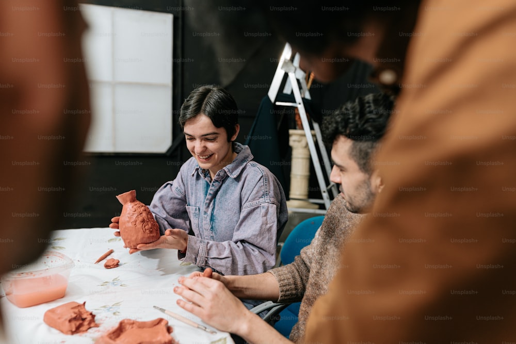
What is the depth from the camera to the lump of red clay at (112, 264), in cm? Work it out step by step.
Opposite edges: (103, 264), (119, 262)
Real size across the view ~ 4.0 cm
Size in the image = sqrt((119 - 103)**2 + (264 - 262)**2) = 16 px
Focal length ~ 330 px
Depth = focal length * real size / size in the image = 330 * 4.0 / 16 = 82.5 cm
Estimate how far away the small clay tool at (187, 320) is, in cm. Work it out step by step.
Opposite edges: (153, 306), (215, 333)
Real size across the view ~ 11.8 cm
Size in the image = sqrt((215 - 153)**2 + (333 - 306)**2) = 68 px
Depth = focal length * real size / size in the image = 330 * 11.8 / 68 = 57.3 cm
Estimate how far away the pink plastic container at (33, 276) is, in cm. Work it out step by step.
Opposite edges: (8, 300), (73, 264)
Real size across the view ~ 13.8 cm
Size in the image = sqrt((73 - 8)**2 + (300 - 264)**2) = 74 px
Depth = focal length * real size / size in the image = 330 * 13.8 / 74 = 61.5 cm
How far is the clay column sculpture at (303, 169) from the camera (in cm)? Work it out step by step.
Opposite edges: (303, 130), (302, 208)
Real size across the view ~ 37.0 cm
Size in the image = sqrt((303 - 302)**2 + (208 - 130)**2) = 78 px
Depth = focal length * real size / size in the image = 330 * 37.0 / 78 = 156.5 cm
